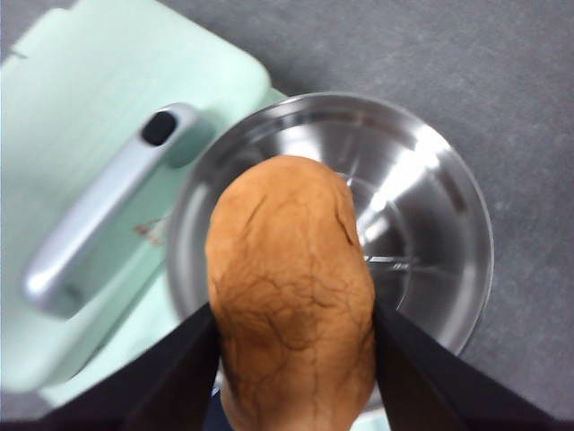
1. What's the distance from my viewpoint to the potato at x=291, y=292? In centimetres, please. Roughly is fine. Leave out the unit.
11
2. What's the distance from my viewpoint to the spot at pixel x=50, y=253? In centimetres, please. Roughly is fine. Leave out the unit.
21
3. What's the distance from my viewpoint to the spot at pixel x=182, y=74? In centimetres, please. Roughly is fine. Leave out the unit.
28
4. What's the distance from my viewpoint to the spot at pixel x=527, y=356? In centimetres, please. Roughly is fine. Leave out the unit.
31
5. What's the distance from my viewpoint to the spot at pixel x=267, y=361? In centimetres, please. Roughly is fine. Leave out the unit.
10
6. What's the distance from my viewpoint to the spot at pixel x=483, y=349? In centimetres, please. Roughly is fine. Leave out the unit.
31
